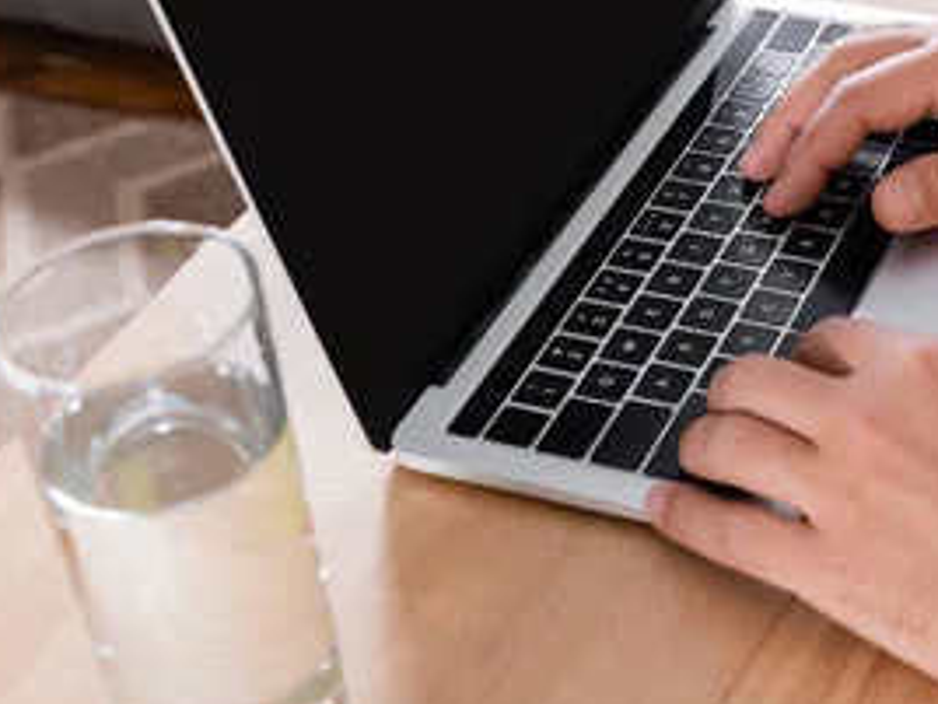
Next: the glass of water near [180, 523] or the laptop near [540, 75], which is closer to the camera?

glass of water

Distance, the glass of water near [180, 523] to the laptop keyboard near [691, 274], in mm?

226

